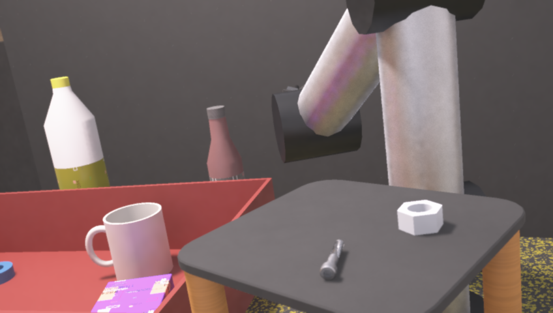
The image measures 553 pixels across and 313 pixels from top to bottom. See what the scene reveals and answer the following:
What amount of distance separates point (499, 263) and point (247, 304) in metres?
0.41

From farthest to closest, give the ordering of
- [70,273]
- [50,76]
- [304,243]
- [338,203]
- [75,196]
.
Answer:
[50,76] → [75,196] → [70,273] → [338,203] → [304,243]

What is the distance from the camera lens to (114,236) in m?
0.80

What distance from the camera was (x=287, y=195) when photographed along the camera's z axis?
0.46 m

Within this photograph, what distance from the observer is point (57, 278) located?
0.88 metres

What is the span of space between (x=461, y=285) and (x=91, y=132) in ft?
2.70

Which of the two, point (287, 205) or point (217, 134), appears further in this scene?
point (217, 134)

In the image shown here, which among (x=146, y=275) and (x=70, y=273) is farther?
(x=70, y=273)

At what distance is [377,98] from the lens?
47.06 inches

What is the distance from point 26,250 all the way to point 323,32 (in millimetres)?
753

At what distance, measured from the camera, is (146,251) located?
31.89 inches

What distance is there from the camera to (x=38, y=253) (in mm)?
1001

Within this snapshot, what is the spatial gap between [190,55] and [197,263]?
1.06 metres

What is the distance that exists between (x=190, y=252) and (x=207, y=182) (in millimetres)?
511

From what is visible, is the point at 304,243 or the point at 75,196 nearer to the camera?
the point at 304,243

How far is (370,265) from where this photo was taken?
1.047ft

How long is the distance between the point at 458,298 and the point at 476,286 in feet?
0.52

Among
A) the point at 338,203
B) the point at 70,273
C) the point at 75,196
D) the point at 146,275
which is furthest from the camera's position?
the point at 75,196

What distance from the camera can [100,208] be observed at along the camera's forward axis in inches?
37.36

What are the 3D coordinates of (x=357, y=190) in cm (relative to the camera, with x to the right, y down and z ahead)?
(6.7, 2.9, 45.1)

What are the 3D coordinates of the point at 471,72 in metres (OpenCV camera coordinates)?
(0.398, -0.172, 1.103)

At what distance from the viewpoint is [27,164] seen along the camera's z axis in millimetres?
2647

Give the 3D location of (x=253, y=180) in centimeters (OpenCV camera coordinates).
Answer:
(-3.7, 3.9, 85.9)
